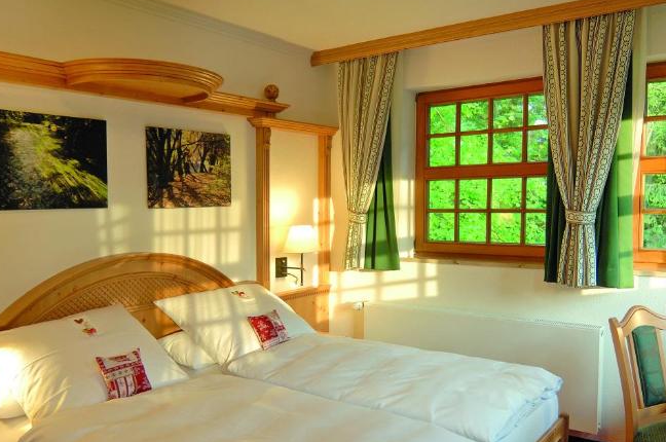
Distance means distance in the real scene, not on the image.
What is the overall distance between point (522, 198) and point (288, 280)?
1681mm

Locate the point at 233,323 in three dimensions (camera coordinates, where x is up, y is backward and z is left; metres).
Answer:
(-0.55, -3.42, 0.53)

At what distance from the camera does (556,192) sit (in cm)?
366

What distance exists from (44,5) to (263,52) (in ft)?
4.77

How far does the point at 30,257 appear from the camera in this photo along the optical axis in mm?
3051

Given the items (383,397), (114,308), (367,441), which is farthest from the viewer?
(114,308)

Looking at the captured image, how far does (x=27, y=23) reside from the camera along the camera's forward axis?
121 inches

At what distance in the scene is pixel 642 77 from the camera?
3.40m

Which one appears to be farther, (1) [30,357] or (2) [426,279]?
(2) [426,279]

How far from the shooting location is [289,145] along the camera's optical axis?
4386mm

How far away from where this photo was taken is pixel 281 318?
3.65m

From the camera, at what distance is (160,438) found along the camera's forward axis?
2198 mm

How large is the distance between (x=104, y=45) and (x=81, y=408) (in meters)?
1.86

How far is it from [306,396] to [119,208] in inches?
58.4

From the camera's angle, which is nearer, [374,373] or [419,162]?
[374,373]

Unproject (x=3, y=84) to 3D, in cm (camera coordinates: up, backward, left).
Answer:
(60, -297, 146)

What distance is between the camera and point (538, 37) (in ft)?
12.6

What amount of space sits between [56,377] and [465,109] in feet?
9.88

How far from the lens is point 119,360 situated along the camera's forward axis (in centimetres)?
281

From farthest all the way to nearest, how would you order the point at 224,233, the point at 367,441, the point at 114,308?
the point at 224,233
the point at 114,308
the point at 367,441

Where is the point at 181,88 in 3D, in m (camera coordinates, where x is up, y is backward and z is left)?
(0.66, -3.32, 0.76)

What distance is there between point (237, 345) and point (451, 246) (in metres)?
1.77

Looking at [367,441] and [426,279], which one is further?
[426,279]
